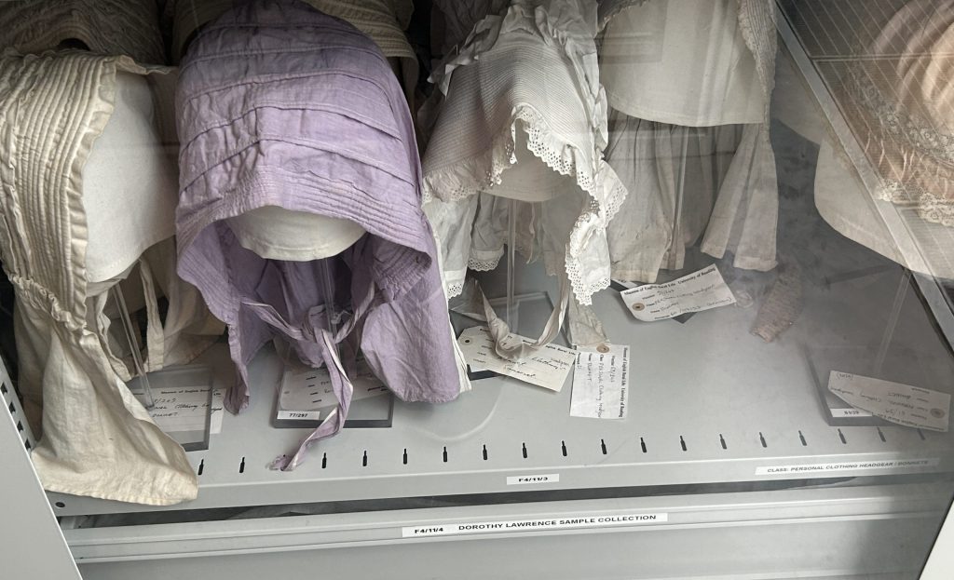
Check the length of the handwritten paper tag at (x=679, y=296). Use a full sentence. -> The actual length of the handwritten paper tag at (x=679, y=296) is close to 0.12 m.
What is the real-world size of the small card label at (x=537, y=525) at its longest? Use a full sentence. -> The real-world length of the small card label at (x=537, y=525) comes to approximately 0.31 m.
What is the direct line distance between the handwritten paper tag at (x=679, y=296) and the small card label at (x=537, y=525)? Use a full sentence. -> The handwritten paper tag at (x=679, y=296) and the small card label at (x=537, y=525) are 0.31 m apart.
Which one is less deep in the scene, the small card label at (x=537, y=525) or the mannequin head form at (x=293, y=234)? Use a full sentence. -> Of the small card label at (x=537, y=525) and the mannequin head form at (x=293, y=234), the one in front from the camera's view is the mannequin head form.
